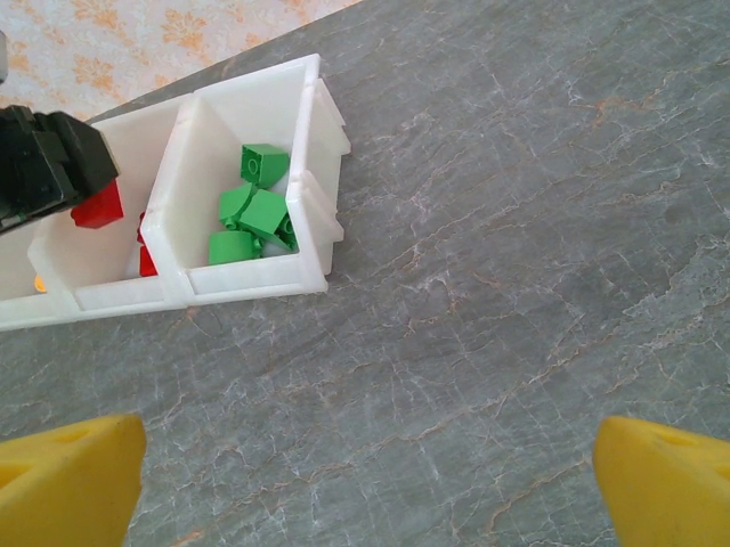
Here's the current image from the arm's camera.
Q: Is the gap between the fingertips and the green lego at pixel [236, 245] smaller than 23 centimeters? Answer yes or no.
A: No
